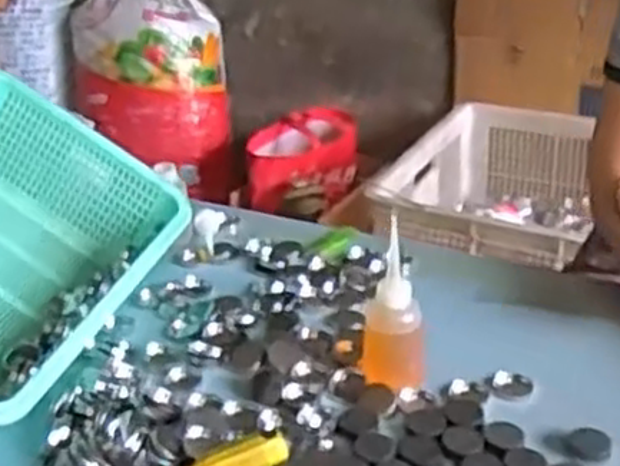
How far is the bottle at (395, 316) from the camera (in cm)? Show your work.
Endpoints: (392, 215), (392, 392)
Actual size ~ 15.5 cm
Size in the image = 392 - 215 = 177 px
Focal length ~ 970 px
Distance = focal length * actual size / size in the image = 970 * 15.5 / 177 = 84.9 cm
